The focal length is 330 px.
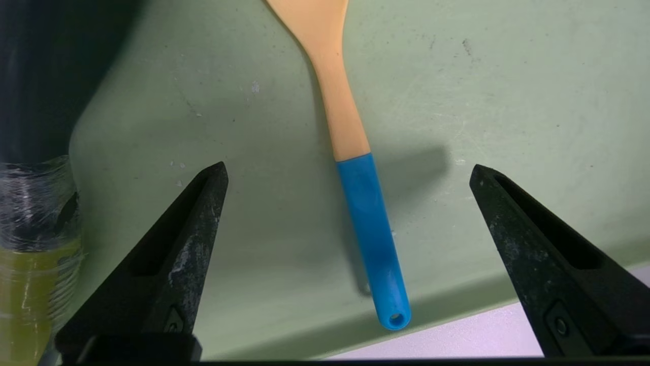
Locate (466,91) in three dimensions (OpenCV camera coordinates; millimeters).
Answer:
(58, -38, 133)

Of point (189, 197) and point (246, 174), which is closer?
point (189, 197)

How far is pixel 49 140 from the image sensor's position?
0.105 m

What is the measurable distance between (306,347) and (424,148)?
0.108m

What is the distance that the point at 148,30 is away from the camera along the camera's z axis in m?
0.120

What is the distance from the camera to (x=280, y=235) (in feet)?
0.473

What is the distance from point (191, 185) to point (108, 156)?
0.055 meters

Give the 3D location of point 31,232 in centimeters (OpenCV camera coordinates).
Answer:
(-9.6, 1.6, 10.7)

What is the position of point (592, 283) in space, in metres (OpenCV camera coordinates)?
(0.058, 0.021, 0.069)

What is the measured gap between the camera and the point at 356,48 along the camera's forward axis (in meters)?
0.126

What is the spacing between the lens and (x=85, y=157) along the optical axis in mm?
131

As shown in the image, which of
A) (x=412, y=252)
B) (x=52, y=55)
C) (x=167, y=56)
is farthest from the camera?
(x=412, y=252)

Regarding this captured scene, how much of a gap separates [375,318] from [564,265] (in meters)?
0.100

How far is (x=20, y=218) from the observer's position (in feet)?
0.344

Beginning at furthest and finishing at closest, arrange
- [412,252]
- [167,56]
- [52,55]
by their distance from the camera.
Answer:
[412,252]
[167,56]
[52,55]

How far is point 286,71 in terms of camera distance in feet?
0.416

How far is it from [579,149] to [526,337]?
10.0 centimetres

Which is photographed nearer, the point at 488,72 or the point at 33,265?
the point at 33,265

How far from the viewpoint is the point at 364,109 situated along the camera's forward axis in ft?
0.433

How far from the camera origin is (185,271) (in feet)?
0.268

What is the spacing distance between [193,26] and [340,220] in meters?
0.096

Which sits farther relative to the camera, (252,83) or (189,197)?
(252,83)

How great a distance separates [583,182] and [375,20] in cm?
11.8
